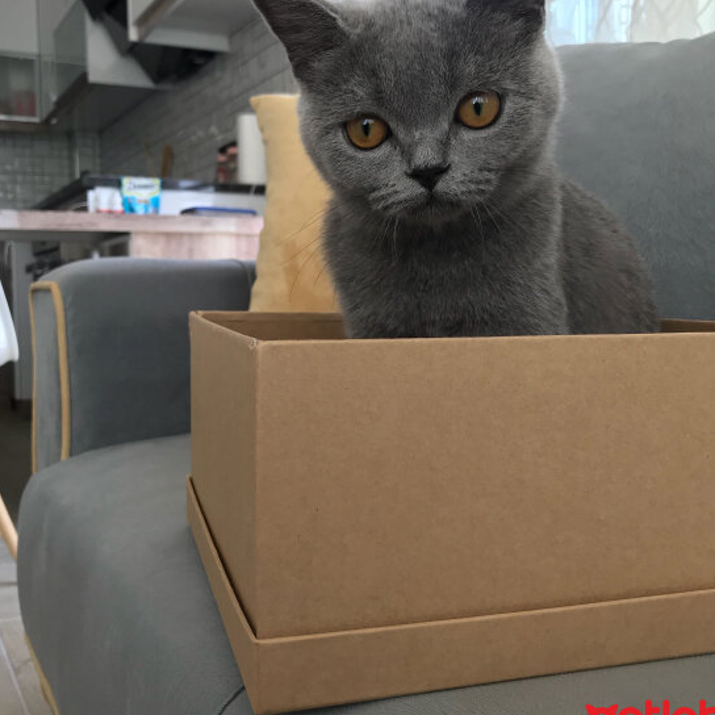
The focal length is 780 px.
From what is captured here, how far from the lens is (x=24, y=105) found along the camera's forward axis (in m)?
4.73

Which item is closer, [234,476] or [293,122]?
[234,476]

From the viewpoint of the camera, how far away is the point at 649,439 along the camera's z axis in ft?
1.63

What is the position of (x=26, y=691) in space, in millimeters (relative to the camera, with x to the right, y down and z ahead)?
(-547, 554, 1297)

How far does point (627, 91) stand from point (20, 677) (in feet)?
4.34

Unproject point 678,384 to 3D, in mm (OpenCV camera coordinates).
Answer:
(203, 17, 499)

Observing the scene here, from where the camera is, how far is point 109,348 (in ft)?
3.52

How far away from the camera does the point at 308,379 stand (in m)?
0.43

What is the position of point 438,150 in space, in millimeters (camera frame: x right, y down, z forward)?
(61, -156, 592)

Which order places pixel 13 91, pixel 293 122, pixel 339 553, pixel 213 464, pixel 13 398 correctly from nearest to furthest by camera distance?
pixel 339 553 < pixel 213 464 < pixel 293 122 < pixel 13 398 < pixel 13 91

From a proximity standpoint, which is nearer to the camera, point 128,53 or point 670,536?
point 670,536

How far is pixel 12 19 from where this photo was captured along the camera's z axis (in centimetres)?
452

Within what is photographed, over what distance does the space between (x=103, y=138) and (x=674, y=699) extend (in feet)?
17.2

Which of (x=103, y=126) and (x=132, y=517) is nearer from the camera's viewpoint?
(x=132, y=517)

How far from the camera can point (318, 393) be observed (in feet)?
1.42

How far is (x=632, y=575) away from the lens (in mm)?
510

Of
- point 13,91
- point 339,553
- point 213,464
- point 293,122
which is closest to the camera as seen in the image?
point 339,553

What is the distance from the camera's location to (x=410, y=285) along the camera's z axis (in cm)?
69

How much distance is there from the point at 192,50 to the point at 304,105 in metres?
2.89

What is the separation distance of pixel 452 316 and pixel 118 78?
3537mm

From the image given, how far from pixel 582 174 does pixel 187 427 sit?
0.67 meters

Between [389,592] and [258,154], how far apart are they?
8.39 feet

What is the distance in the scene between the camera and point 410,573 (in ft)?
1.53
